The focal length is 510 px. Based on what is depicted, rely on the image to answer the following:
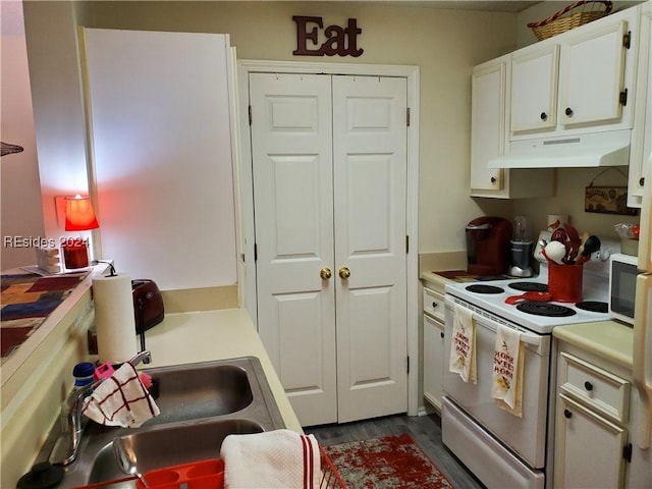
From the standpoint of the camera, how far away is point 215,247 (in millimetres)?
2314

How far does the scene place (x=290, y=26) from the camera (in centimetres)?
286

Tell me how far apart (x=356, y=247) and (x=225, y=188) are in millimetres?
1100

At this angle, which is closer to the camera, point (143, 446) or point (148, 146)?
point (143, 446)

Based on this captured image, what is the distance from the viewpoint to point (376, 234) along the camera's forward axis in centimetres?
317

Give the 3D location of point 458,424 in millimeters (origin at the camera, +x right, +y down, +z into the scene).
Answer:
(707, 956, 2725)

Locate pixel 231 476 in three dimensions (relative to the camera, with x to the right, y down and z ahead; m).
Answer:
(-0.17, 0.41, 0.92)

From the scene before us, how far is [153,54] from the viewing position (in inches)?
84.0

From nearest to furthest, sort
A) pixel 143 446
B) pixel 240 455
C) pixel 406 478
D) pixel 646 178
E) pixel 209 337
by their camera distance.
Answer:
pixel 240 455
pixel 143 446
pixel 646 178
pixel 209 337
pixel 406 478

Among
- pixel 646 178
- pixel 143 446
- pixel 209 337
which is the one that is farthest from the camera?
pixel 209 337

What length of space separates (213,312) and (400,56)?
1865 mm

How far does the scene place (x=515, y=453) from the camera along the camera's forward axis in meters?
2.29

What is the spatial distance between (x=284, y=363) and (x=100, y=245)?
1.36 meters

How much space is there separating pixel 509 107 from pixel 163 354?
85.4 inches

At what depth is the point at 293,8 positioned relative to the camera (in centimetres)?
284

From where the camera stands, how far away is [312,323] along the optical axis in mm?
3133

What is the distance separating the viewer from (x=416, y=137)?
314cm

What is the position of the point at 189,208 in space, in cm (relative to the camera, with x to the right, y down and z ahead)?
(-60, -16, 226)

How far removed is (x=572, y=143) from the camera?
238 centimetres

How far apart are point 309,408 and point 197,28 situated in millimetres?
2288

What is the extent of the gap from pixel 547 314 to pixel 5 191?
2.19 m

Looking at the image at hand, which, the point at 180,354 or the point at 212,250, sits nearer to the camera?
the point at 180,354

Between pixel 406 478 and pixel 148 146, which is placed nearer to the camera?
pixel 148 146
